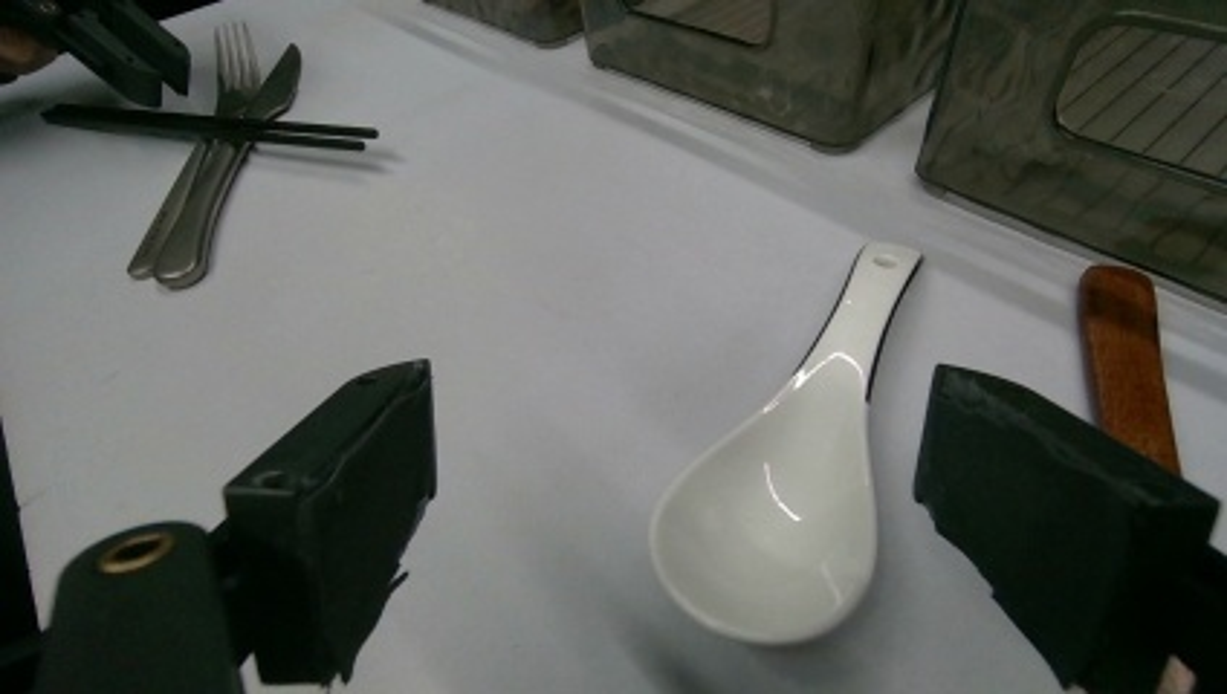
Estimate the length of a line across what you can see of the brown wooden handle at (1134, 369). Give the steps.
Real size ~ 1.6 cm
Edge pixels: (1091, 376), (1162, 366)
Size in the image = sqrt((1162 - 1091)**2 + (376 - 366)**2) = 72 px
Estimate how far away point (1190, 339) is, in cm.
15.8
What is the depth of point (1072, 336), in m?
0.163
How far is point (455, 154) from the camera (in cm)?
27.2
